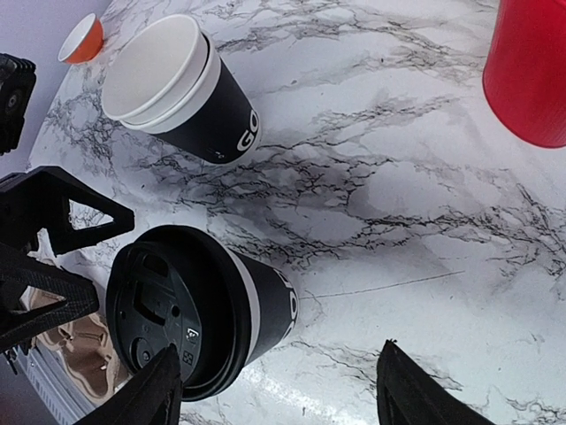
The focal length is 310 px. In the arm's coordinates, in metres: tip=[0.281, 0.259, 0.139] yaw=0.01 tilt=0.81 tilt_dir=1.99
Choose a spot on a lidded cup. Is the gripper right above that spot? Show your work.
Lidded cup: at (208, 320)
Spot straight below the gripper: (345, 324)
Error right in the picture ≈ -0.030 m
Error up in the picture ≈ 0.014 m
Picture right, in the arm's axes = (cos(yaw), sin(yaw)) = (cos(0.01), sin(0.01)) = (1.000, 0.010)
Picture up, in the arm's axes = (-sin(yaw), cos(yaw)) = (-0.010, 1.000)
Move = error right * picture right + error up * picture up = -0.030 * (1.000, 0.010) + 0.014 * (-0.010, 1.000) = (-0.030, 0.014) m
Target = tip + move = (0.281, 0.259) + (-0.030, 0.014) = (0.251, 0.273) m
Distance to move = sqrt((-0.030)^2 + 0.014^2) = 0.033 m
Lined up (within 0.02 m)? 0.033 >= 0.02, so no
